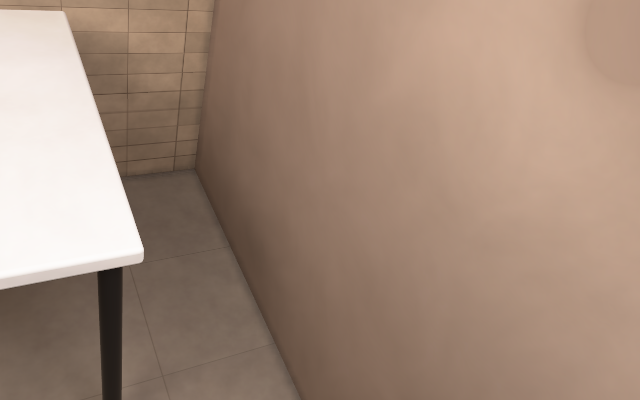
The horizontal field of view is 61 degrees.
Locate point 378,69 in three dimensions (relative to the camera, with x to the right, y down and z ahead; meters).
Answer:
(0.134, -0.299, 1.236)

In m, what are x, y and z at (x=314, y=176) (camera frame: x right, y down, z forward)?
(-0.016, -0.069, 1.575)

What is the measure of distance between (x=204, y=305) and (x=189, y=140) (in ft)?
2.68

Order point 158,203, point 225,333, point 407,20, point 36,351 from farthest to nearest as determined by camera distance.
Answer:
1. point 158,203
2. point 225,333
3. point 36,351
4. point 407,20

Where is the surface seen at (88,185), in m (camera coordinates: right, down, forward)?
(-0.525, -0.033, 1.223)

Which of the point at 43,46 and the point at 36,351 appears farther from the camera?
the point at 36,351

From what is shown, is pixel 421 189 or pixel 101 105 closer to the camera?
pixel 421 189

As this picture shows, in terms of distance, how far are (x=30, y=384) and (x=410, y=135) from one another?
142.8 cm

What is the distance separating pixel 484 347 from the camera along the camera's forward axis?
1.06 m

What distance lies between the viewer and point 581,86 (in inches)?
31.80

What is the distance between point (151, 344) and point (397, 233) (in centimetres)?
109.6

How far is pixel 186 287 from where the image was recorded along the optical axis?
2.12m

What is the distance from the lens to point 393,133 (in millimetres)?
1221

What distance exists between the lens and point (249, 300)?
7.034 ft

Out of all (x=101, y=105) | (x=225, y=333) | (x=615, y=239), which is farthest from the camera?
(x=101, y=105)

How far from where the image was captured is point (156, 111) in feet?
7.58

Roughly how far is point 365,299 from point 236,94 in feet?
3.23

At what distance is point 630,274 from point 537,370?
269 millimetres

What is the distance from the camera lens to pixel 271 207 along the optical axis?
6.168 feet

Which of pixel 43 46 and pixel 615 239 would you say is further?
pixel 43 46

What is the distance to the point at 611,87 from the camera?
0.77 m

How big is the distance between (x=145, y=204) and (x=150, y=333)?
66.2cm

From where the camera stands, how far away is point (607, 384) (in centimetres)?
84.0
